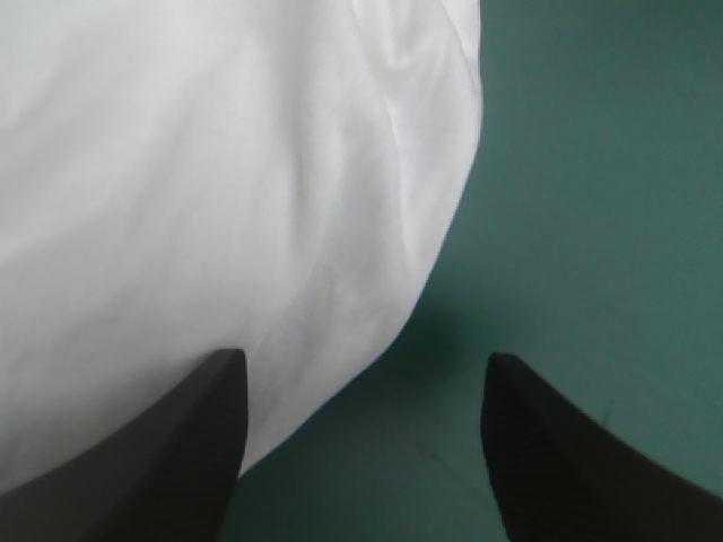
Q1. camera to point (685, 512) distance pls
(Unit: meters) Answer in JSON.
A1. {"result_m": 0.066}

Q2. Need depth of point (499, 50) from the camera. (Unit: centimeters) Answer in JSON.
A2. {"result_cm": 14.0}

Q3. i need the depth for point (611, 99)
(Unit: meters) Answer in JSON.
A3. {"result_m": 0.144}

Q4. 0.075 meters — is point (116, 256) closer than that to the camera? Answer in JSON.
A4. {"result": false}

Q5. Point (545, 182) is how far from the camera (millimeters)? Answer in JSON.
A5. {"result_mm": 143}

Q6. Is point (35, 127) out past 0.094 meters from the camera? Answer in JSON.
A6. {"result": true}

